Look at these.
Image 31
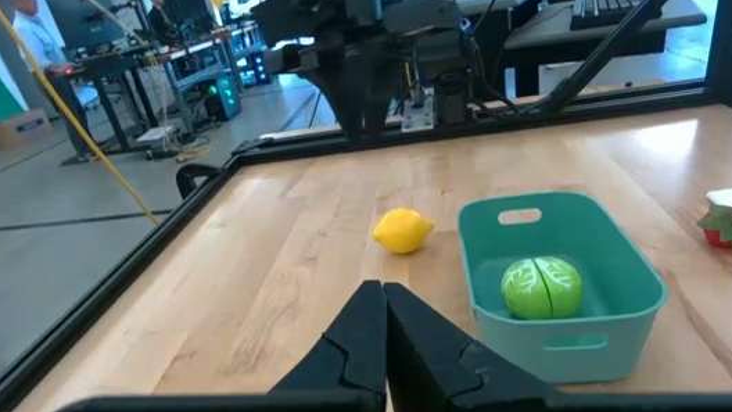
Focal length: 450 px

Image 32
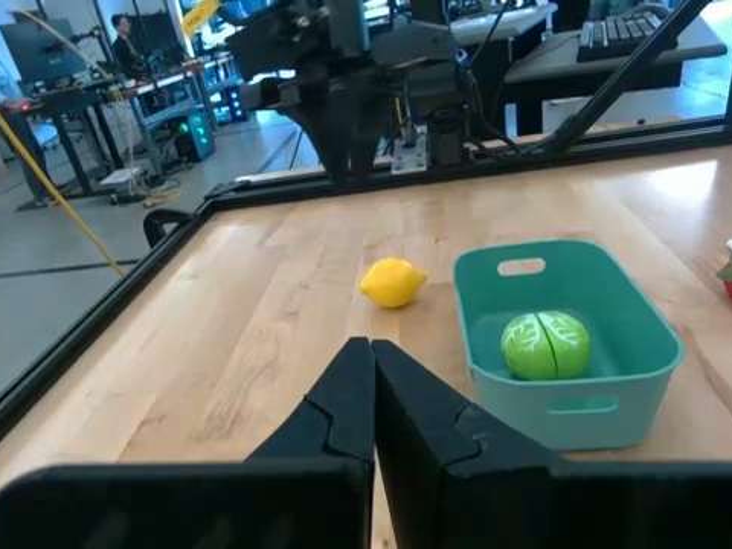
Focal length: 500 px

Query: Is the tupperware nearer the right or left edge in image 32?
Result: right
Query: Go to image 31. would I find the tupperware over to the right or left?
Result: right
